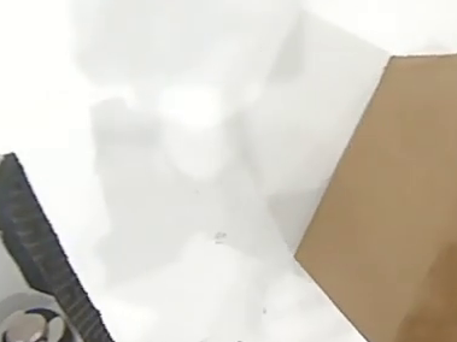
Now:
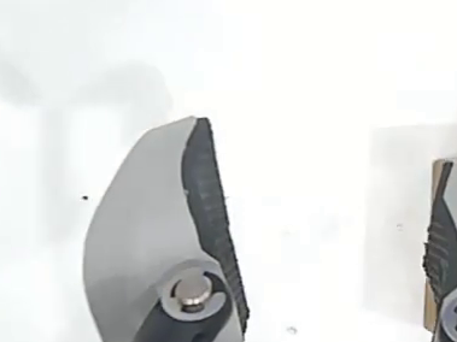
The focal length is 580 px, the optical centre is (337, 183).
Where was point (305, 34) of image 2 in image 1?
out of view
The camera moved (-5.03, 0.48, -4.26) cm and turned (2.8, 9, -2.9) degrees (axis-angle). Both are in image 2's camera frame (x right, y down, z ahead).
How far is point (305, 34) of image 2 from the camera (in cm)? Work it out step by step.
Match in image 1: out of view, so can't triangulate
Depth by eye ≈ 21.5 cm
